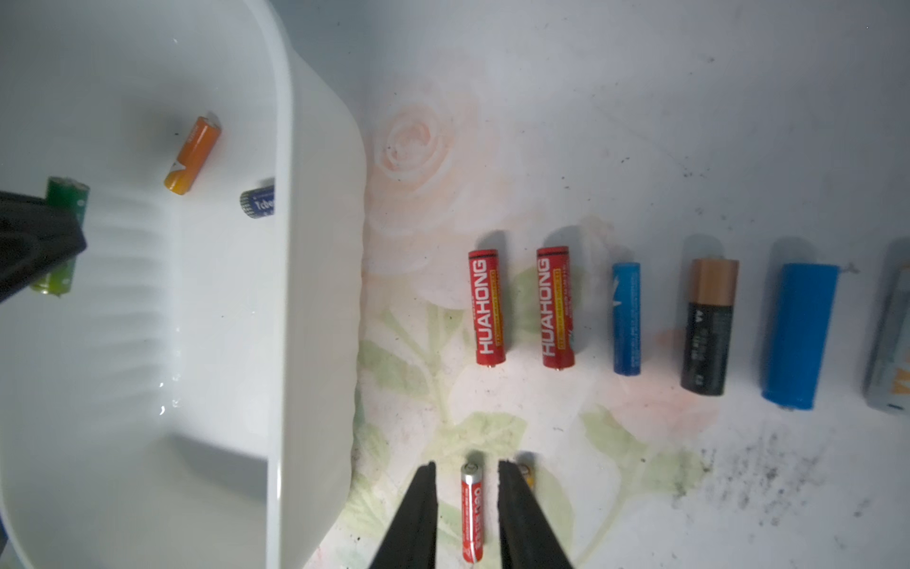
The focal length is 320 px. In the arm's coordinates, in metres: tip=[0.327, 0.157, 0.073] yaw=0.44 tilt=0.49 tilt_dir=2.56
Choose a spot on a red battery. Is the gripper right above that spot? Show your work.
Red battery: pixel (554, 283)
Going straight down, the gripper lands at: (492, 398)
Offset right in the image ≈ 0.027 m
Offset up in the image ≈ 0.051 m
Image right, in the arm's axes = (cos(yaw), sin(yaw)) = (cos(0.44), sin(0.44)) = (0.905, 0.426)
Image up, in the arm's axes = (-sin(yaw), cos(yaw)) = (-0.426, 0.905)
Move = offset right · image right + offset up · image up = 0.027 · (0.905, 0.426) + 0.051 · (-0.426, 0.905) = (0.003, 0.058) m
Goal = tip + move = (0.327, 0.157) + (0.003, 0.058) = (0.330, 0.215) m
Length of the move = √(0.003² + 0.058²) = 0.058 m
Lined up (within 0.02 m)? 0.058 ≥ 0.02, so no
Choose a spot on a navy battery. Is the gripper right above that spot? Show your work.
Navy battery: pixel (807, 281)
Going straight down, the gripper lands at: (492, 398)
Offset right in the image ≈ 0.112 m
Offset up in the image ≈ 0.053 m
Image right, in the arm's axes = (cos(yaw), sin(yaw)) = (cos(0.44), sin(0.44)) = (0.905, 0.426)
Image up, in the arm's axes = (-sin(yaw), cos(yaw)) = (-0.426, 0.905)
Move = offset right · image right + offset up · image up = 0.112 · (0.905, 0.426) + 0.053 · (-0.426, 0.905) = (0.079, 0.096) m
Goal = tip + move = (0.327, 0.157) + (0.079, 0.096) = (0.406, 0.253) m
Length of the move = √(0.079² + 0.096²) = 0.124 m
Lined up (within 0.02 m)? 0.124 ≥ 0.02, so no
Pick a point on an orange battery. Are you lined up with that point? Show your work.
Orange battery: pixel (204, 135)
Going straight down, the gripper lands at: (492, 398)
Offset right in the image ≈ -0.156 m
Offset up in the image ≈ 0.126 m
Image right, in the arm's axes = (cos(yaw), sin(yaw)) = (cos(0.44), sin(0.44)) = (0.905, 0.426)
Image up, in the arm's axes = (-sin(yaw), cos(yaw)) = (-0.426, 0.905)
Move = offset right · image right + offset up · image up = -0.156 · (0.905, 0.426) + 0.126 · (-0.426, 0.905) = (-0.195, 0.048) m
Goal = tip + move = (0.327, 0.157) + (-0.195, 0.048) = (0.132, 0.205) m
Length of the move = √((-0.195)² + 0.048²) = 0.201 m
Lined up (within 0.02 m)? 0.201 ≥ 0.02, so no
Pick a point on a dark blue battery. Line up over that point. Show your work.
Dark blue battery: pixel (627, 271)
Going straight down, the gripper lands at: (492, 398)
Offset right in the image ≈ 0.055 m
Offset up in the image ≈ 0.056 m
Image right, in the arm's axes = (cos(yaw), sin(yaw)) = (cos(0.44), sin(0.44)) = (0.905, 0.426)
Image up, in the arm's axes = (-sin(yaw), cos(yaw)) = (-0.426, 0.905)
Move = offset right · image right + offset up · image up = 0.055 · (0.905, 0.426) + 0.056 · (-0.426, 0.905) = (0.026, 0.074) m
Goal = tip + move = (0.327, 0.157) + (0.026, 0.074) = (0.353, 0.231) m
Length of the move = √(0.026² + 0.074²) = 0.078 m
Already lined up (within 0.02 m)? 0.078 ≥ 0.02, so no
